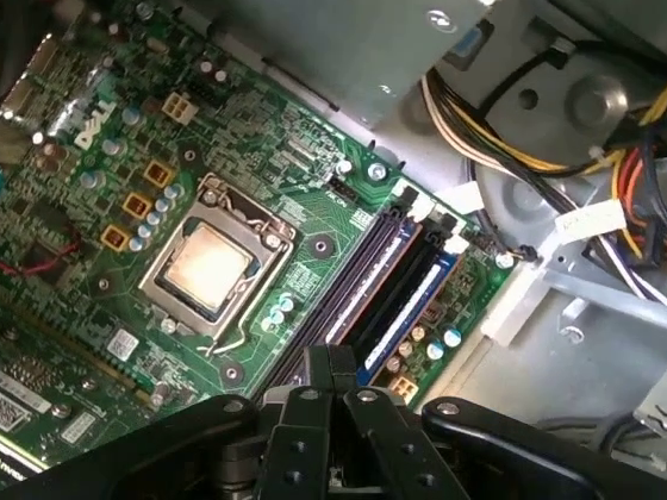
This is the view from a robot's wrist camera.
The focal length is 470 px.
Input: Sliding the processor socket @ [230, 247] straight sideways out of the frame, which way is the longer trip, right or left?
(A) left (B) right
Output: (B) right
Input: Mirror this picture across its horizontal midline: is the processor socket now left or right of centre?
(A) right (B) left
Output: (B) left
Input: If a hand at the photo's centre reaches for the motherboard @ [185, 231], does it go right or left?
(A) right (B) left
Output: (B) left
